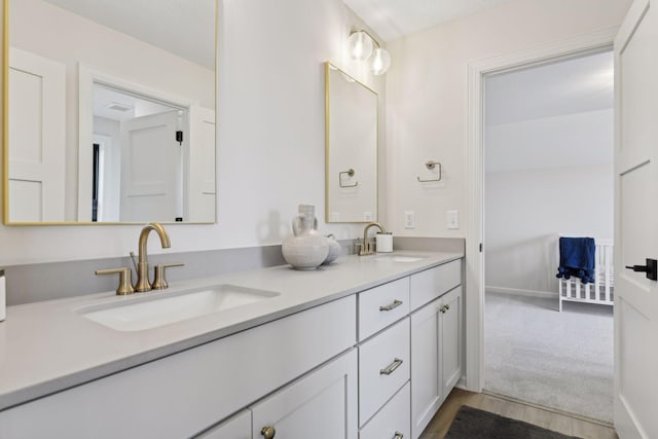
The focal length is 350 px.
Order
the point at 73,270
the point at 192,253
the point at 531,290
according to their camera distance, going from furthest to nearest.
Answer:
1. the point at 531,290
2. the point at 192,253
3. the point at 73,270

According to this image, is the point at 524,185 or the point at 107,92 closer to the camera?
the point at 107,92

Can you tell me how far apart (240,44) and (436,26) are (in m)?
1.55

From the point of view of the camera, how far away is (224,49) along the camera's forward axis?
1.43 meters

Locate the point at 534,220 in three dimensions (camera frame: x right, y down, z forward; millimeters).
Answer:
(2815, 14, 4859)

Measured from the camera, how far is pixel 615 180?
5.90 ft

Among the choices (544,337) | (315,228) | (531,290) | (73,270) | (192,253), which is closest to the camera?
(73,270)

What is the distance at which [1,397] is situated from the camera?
0.43m

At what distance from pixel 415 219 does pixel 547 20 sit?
1404 millimetres

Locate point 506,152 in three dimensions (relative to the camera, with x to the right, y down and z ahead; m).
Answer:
(2.39, -0.90, 4.77)

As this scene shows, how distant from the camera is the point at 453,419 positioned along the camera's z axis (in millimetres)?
1893

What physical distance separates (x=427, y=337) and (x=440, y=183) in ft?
3.60

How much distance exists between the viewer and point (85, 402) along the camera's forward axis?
52cm

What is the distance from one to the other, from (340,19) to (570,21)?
4.25ft

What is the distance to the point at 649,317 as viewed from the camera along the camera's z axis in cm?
135

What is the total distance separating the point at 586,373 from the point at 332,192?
2.18 meters

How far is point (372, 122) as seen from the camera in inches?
97.0

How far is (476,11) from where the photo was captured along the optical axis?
227 centimetres

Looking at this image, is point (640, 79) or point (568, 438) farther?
point (568, 438)

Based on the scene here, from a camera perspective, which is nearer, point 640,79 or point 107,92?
point 107,92

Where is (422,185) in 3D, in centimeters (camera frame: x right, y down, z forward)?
(65, -24, 247)

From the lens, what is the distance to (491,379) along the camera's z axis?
7.73 feet

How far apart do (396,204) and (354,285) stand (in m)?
1.53
